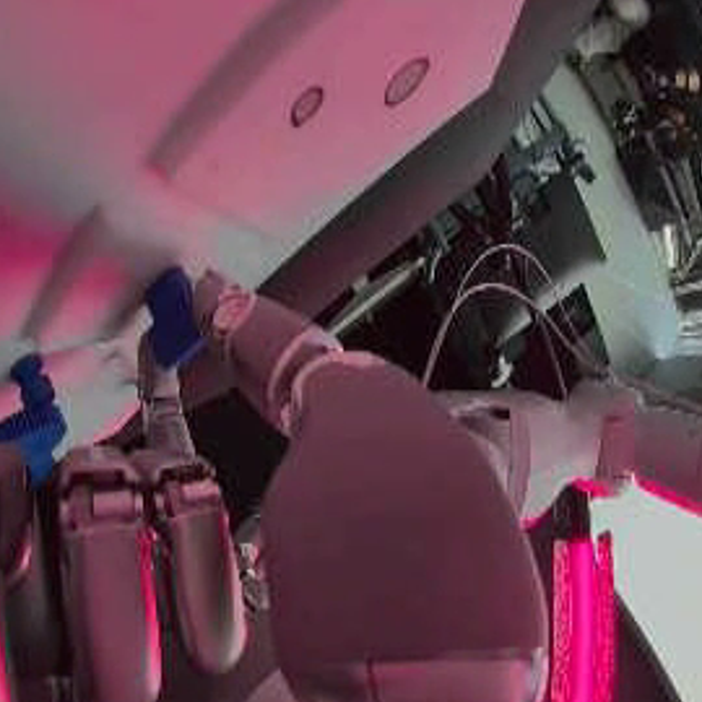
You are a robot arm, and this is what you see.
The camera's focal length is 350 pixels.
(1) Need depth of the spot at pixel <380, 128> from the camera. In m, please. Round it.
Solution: 0.15
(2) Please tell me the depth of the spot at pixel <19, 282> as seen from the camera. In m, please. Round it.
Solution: 0.07
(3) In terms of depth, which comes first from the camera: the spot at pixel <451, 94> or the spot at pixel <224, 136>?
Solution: spot at pixel <224, 136>
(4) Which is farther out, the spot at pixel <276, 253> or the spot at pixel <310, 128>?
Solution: spot at pixel <276, 253>
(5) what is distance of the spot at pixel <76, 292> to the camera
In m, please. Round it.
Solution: 0.08
